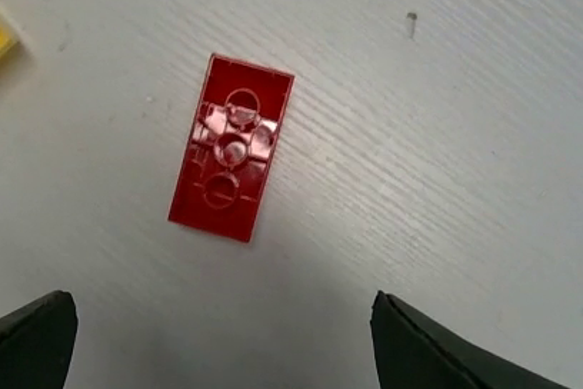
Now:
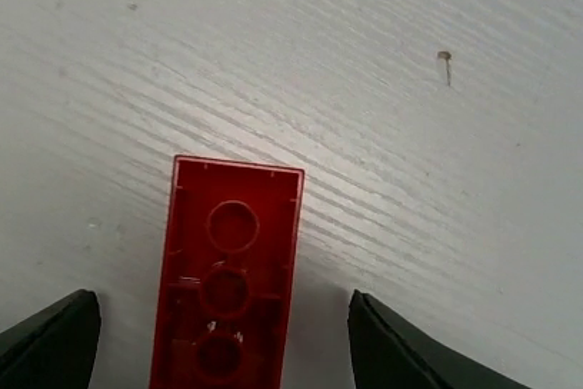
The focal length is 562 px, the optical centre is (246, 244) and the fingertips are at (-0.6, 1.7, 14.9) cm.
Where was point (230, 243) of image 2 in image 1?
[239, 118]
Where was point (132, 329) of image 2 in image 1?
[165, 174]
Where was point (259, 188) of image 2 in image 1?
[263, 83]
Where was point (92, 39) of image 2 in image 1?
out of view
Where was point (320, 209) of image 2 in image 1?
[307, 112]
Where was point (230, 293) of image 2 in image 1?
[234, 152]
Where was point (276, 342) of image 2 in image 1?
[258, 188]
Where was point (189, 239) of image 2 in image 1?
[212, 111]
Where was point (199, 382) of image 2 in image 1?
[205, 205]
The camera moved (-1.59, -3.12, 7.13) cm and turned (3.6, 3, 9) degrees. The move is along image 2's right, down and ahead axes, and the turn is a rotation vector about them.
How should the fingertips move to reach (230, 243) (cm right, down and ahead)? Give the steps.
Same point in image 1: (239, 118)
Lens distortion: small
Corrected for the turn = (239, 118) rotated by (-3.6, -3, -9) degrees = (193, 159)
Disparity in y = 159 - 243 = -84 px
Pixels from centre = 159 - 244 = -85 px
Depth = (focal length * move down - pixels from centre * move ahead) / disparity = (562 * (-3.12) - (-85) * 7.13) / (-84) = (-1753.44 - (-606.05)) / (-84) = -1147.39 / (-84) = 13.7 cm
Right of the camera = (x - centre x) * depth / focal length = (230 - 246) * 13.7 / 562 = -0.4 cm
Down from the camera = (y - centre y) * depth / focal length = (243 - 244) * 13.7 / 562 = 0.0 cm
From the fingertips = (right, down, depth) - fingertips = (-0.4, 0.0, 13.7) - (-0.6, 1.7, 14.9) = (0.2, -1.7, -1.2) cm
Is that point where the fingertips would close? no
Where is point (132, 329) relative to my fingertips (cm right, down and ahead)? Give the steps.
Same point in image 1: (165, 174)
Lens distortion: small
Corrected for the turn = (165, 174) rotated by (-3.6, -3, -9) degrees = (128, 225)
Disparity in y = 225 - 329 = -104 px
Pixels from centre = 225 - 244 = -19 px
Depth = (focal length * move down - pixels from centre * move ahead) / disparity = (562 * (-3.12) - (-19) * 7.13) / (-104) = (-1753.44 - (-135.47)) / (-104) = -1617.97 / (-104) = 15.6 cm
Right of the camera = (x - centre x) * depth / focal length = (132 - 246) * 15.6 / 562 = -3.2 cm
Down from the camera = (y - centre y) * depth / focal length = (329 - 244) * 15.6 / 562 = 2.4 cm
From the fingertips = (right, down, depth) - fingertips = (-3.2, 2.4, 15.6) - (-0.6, 1.7, 14.9) = (-2.6, 0.7, 0.7) cm
Is that point where the fingertips would close? maybe
